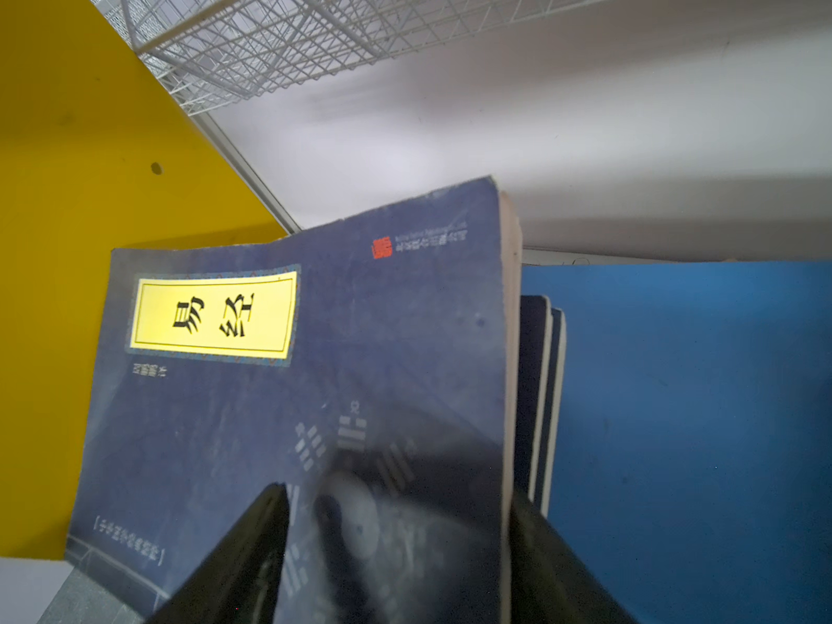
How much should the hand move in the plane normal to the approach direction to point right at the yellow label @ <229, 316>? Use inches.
left 2.4, up 0.8
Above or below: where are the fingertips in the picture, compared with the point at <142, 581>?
above
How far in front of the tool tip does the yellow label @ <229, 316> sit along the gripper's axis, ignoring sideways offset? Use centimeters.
5.9
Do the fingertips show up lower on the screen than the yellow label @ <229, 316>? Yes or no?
yes
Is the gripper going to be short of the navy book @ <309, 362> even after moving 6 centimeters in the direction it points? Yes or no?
no
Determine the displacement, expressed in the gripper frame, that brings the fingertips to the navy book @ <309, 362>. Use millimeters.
left 24, up 22, forward 30
